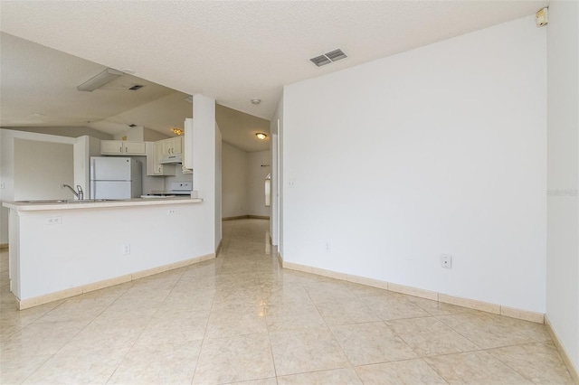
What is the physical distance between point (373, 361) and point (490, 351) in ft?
2.56

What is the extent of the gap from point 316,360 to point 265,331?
0.46 metres

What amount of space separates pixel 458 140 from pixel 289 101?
198 centimetres

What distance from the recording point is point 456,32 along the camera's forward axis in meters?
2.17

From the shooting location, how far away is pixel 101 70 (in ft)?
10.2

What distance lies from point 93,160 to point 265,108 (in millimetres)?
3924

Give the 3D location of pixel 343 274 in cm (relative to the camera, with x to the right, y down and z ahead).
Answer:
(62, 95, 295)

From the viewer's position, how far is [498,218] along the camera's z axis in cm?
209

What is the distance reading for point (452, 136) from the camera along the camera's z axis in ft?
7.47

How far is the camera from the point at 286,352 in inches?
62.2

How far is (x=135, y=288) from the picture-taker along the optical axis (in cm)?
266

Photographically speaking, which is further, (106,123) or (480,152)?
(106,123)

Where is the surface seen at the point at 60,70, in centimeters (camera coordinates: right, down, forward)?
(-273, -145, 304)

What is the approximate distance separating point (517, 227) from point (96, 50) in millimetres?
3959

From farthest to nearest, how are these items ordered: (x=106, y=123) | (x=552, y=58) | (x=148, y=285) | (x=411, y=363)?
(x=106, y=123), (x=148, y=285), (x=552, y=58), (x=411, y=363)

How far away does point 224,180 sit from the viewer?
830 centimetres

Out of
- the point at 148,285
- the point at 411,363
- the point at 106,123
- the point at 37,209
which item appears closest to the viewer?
the point at 411,363

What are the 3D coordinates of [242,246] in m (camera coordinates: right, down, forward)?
(-0.87, 1.01, 4.77)

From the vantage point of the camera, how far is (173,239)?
134 inches

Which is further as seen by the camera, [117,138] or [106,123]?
[117,138]

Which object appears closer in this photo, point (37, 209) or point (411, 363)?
point (411, 363)

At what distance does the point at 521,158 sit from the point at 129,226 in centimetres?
385

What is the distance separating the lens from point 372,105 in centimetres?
272
